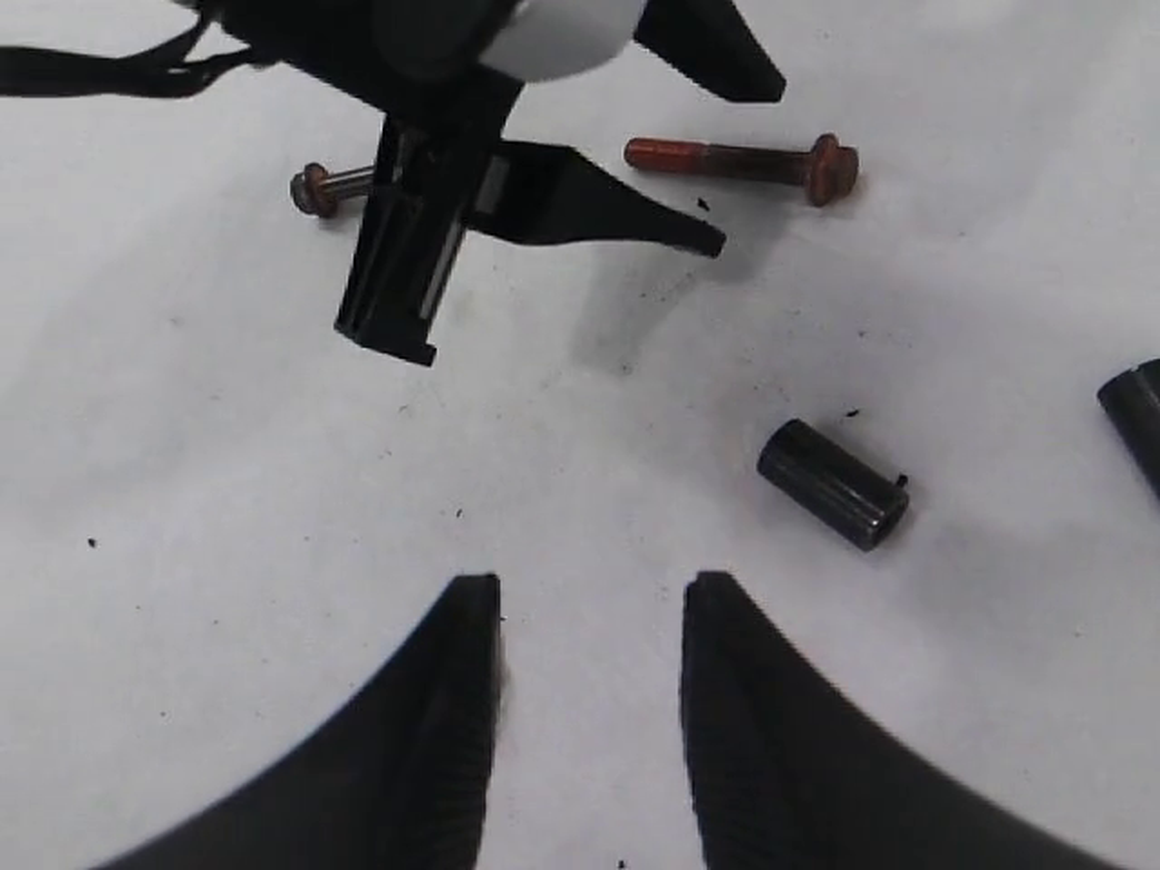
### How wide must the gripper open to fit around the sleeve?
1.7 centimeters

### Give the 3D distance separating the sleeve @ (x=832, y=483) and the bolt @ (x=744, y=164).
(A) 10.1 centimeters
(B) 18.7 centimeters
(A) 10.1 centimeters

### What's the biggest dimension of the sleeve?
(A) 2.3 centimeters
(B) 5.6 centimeters
(C) 8.7 centimeters
(D) 3.6 centimeters
(D) 3.6 centimeters

### How far away does the sleeve sit from the point where this was shot?
(A) 4.4 centimeters
(B) 12.7 centimeters
(C) 7.5 centimeters
(D) 21.6 centimeters
(D) 21.6 centimeters

